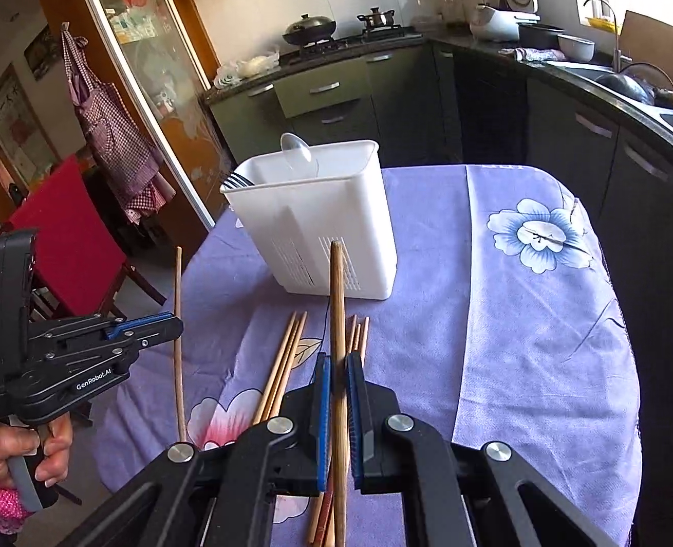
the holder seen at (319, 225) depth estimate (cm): 27.5
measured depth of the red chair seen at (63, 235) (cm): 86.4
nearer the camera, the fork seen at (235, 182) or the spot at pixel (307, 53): fork seen at (235, 182)
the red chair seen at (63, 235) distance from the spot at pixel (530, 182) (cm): 140.8
